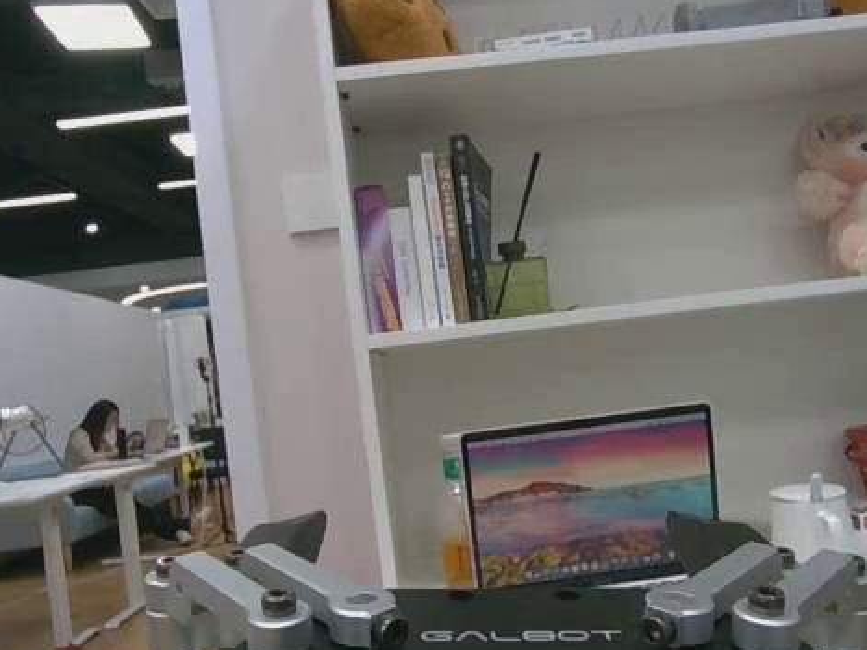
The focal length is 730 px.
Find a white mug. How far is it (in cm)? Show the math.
Location: (810, 513)
Edges: (772, 528), (847, 507)
Size in the image = sqrt((847 - 772)^2 + (528 - 507)^2) = 78 px
Actual size: about 8.4 cm
Distance = focal length * actual size / size in the image = 730 * 8.4 / 78 = 78.6 cm
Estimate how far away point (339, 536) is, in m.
1.16
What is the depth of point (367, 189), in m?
0.98
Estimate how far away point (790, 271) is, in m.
1.18
